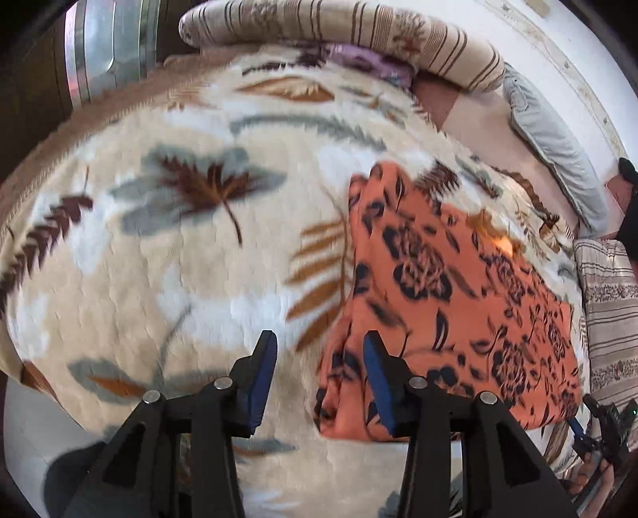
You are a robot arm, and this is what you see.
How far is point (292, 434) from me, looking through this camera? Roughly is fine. 5 in.
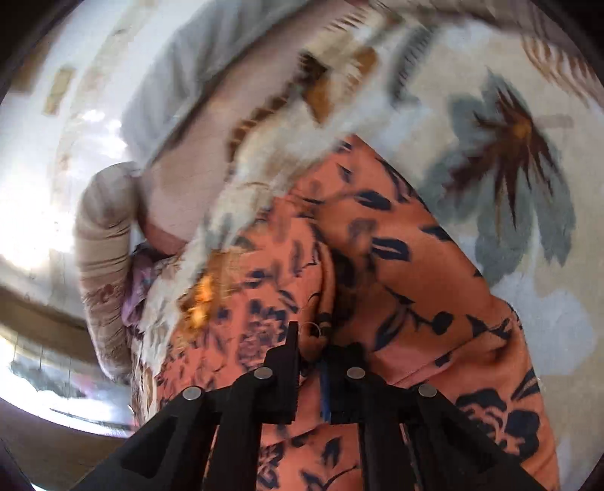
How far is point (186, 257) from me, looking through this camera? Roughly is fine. 17 in.
